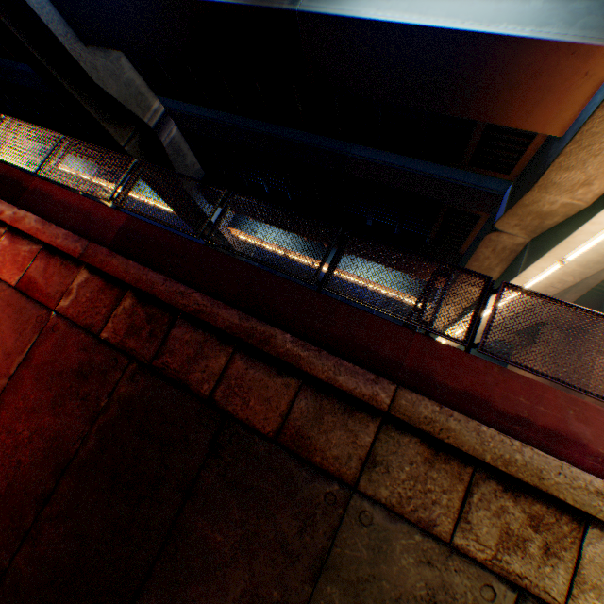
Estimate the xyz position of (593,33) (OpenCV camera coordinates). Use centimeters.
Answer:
(570, -526, 591)

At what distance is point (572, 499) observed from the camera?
3371 millimetres

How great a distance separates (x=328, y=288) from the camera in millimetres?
5098

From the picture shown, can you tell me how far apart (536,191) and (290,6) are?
8.21 m

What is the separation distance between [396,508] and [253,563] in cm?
200

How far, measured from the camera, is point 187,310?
496cm

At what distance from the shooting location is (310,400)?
14.3ft

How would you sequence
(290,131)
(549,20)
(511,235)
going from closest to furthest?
(549,20)
(511,235)
(290,131)

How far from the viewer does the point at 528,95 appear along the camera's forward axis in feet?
23.4

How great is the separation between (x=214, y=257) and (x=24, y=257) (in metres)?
4.13

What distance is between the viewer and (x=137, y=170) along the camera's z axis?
22.0 ft

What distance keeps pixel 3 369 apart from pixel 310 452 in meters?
5.79

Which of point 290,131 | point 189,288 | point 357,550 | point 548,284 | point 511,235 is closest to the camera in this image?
point 357,550

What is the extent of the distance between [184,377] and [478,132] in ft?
37.5

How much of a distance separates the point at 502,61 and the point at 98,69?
15819mm

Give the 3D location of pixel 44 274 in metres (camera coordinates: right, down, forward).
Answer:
(-5.08, -0.55, 5.96)

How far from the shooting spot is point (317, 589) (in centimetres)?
372

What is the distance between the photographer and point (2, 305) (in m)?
5.96

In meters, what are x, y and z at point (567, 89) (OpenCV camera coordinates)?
(5.86, -4.69, 6.66)

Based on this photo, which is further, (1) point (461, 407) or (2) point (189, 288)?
(2) point (189, 288)

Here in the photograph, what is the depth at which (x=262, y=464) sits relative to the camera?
4238 mm

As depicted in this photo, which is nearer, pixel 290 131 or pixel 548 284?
pixel 548 284

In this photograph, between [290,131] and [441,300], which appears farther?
[290,131]
